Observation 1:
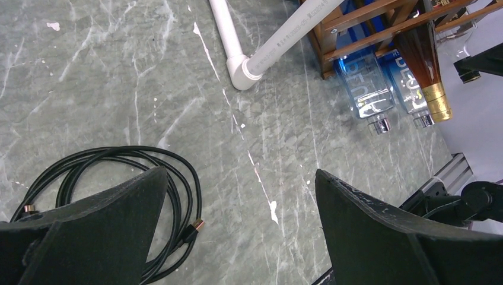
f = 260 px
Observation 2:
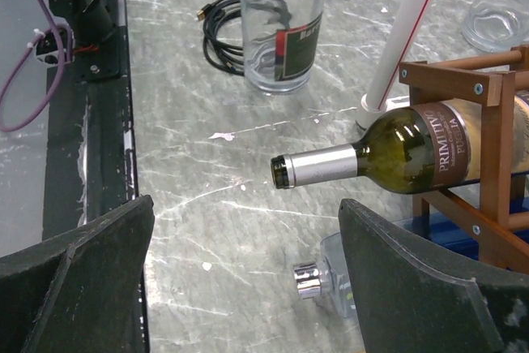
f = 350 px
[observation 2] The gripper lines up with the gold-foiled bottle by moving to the right.
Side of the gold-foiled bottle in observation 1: right.
